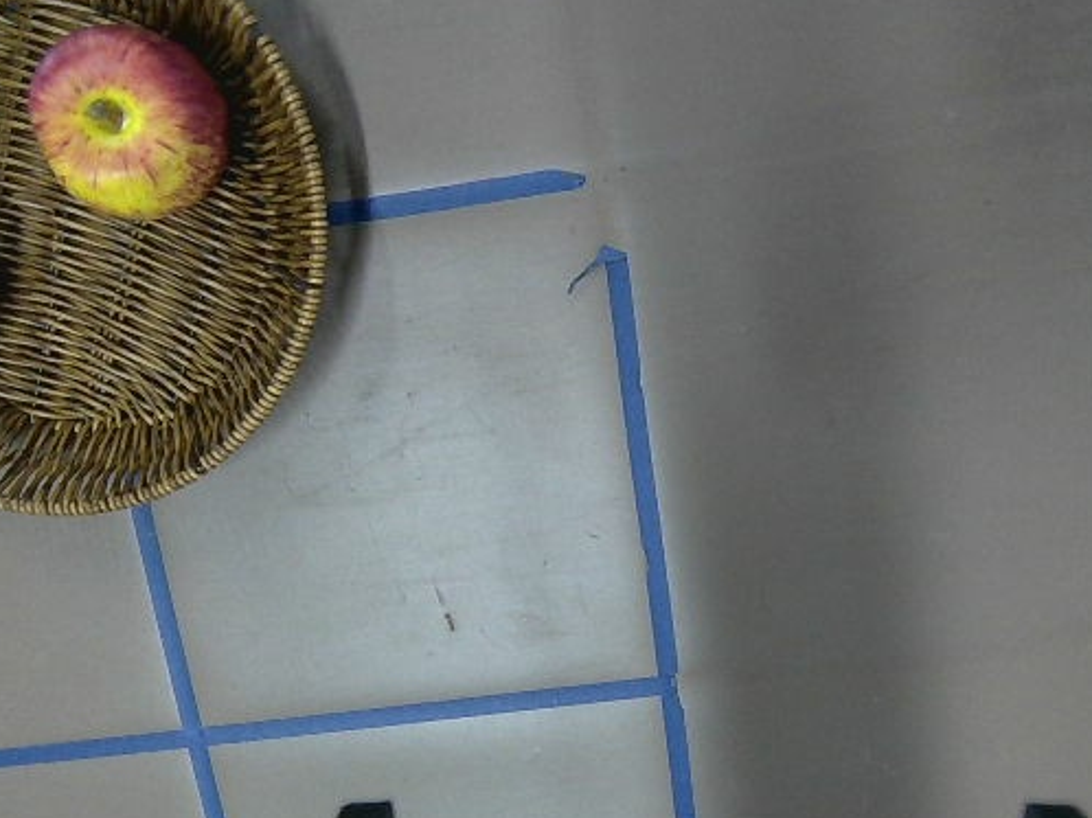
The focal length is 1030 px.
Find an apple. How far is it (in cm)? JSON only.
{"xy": [126, 104], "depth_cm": 37.3}
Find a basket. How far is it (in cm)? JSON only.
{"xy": [141, 345], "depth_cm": 44.5}
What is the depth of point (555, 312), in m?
0.442
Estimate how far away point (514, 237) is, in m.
0.435
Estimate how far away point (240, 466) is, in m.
0.461
